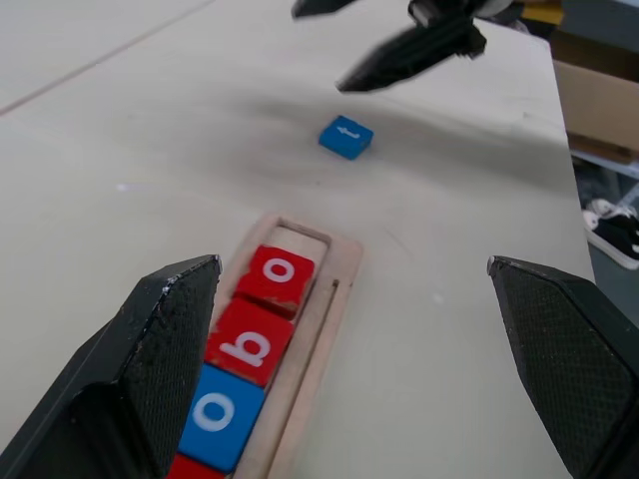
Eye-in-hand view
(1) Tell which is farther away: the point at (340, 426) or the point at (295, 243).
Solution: point at (295, 243)
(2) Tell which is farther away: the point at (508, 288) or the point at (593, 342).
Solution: point at (508, 288)
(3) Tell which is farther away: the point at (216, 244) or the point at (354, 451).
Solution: point at (216, 244)
